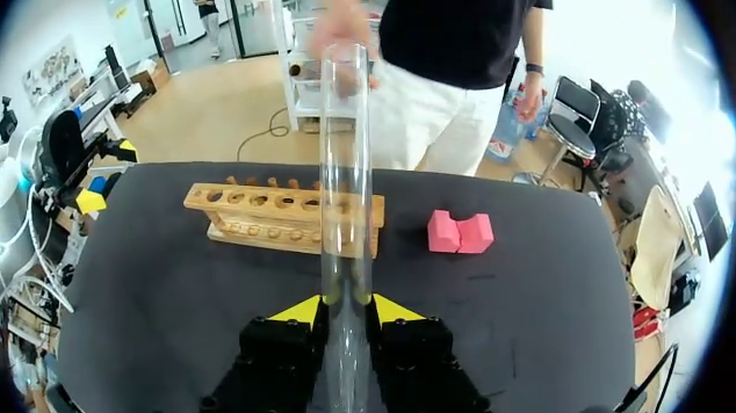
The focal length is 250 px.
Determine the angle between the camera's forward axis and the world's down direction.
36°
